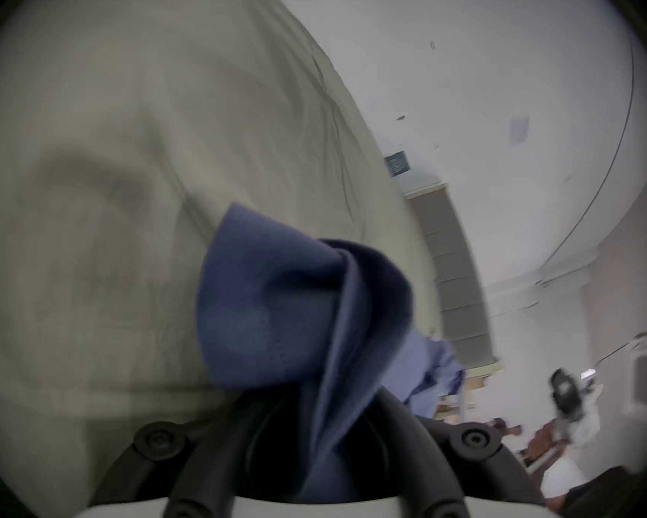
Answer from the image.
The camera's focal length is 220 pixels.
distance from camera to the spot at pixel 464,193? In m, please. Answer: 1.399 m
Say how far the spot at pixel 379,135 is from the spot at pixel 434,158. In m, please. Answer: 0.409 m
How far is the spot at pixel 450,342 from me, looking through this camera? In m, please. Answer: 0.926 m
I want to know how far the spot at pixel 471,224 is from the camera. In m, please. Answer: 1.747 m
